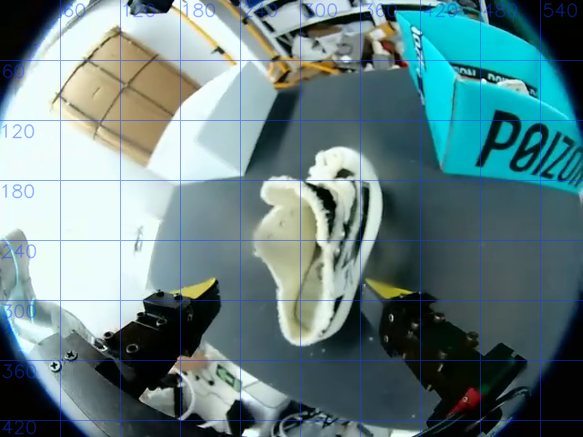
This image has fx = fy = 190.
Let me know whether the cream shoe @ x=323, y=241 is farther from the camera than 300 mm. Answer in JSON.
{"result": false}

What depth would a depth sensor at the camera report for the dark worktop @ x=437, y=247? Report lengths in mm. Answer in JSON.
{"result_mm": 182}

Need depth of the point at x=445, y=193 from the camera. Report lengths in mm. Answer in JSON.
{"result_mm": 193}

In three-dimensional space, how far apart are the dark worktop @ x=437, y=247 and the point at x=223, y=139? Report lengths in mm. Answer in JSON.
{"result_mm": 404}

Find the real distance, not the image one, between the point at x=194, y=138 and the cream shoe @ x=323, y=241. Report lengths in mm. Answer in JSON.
{"result_mm": 300}

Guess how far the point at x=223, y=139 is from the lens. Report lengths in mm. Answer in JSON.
{"result_mm": 352}

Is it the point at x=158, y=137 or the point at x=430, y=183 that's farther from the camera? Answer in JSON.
{"result": "point at x=158, y=137"}

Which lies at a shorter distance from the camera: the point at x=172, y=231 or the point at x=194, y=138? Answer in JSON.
{"result": "point at x=194, y=138"}

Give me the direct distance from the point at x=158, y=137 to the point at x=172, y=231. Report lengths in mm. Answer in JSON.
{"result_mm": 970}

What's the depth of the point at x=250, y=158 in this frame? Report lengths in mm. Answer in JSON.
{"result_mm": 418}

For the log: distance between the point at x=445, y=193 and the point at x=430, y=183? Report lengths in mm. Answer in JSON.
{"result_mm": 26}

